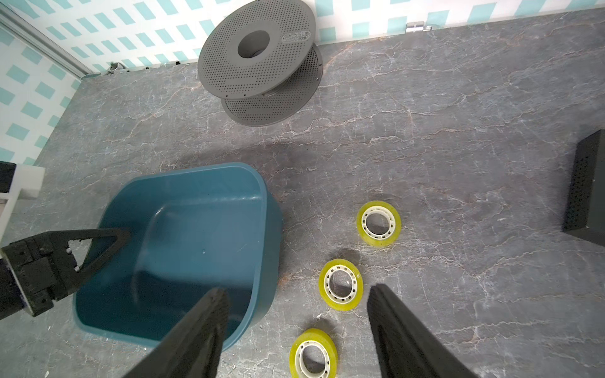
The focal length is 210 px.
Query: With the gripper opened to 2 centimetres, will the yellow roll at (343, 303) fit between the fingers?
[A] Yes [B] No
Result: B
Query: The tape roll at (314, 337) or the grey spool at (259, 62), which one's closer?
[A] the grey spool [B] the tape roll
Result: B
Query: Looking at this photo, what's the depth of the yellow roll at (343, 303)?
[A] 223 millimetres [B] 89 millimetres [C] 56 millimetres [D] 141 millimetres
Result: A
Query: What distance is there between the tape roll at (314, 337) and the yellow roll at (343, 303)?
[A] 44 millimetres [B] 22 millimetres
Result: A
